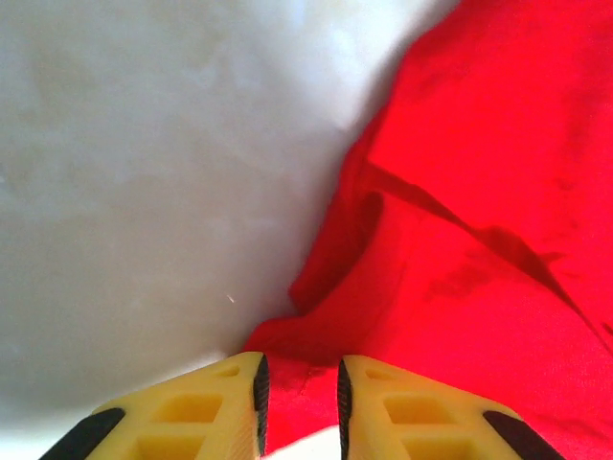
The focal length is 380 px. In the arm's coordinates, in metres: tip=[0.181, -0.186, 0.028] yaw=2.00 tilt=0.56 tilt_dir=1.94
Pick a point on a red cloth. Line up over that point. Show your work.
Red cloth: at (458, 267)
Going straight down, the gripper lands at: (291, 355)
Gap right in the picture ≈ 0.060 m
Gap up in the picture ≈ 0.009 m
Picture right, in the arm's axes = (cos(yaw), sin(yaw)) = (cos(2.00), sin(2.00)) = (-0.416, 0.909)
Picture up, in the arm's axes = (-sin(yaw), cos(yaw)) = (-0.909, -0.416)
Move = gap right * picture right + gap up * picture up = 0.060 * (-0.416, 0.909) + 0.009 * (-0.909, -0.416) = (-0.033, 0.051) m
New position = tip + move = (0.181, -0.186) + (-0.033, 0.051) = (0.148, -0.135) m
Distance to move = sqrt((-0.033)^2 + 0.051^2) = 0.061 m
Lined up already (within 0.02 m)? 0.061 >= 0.02, so no
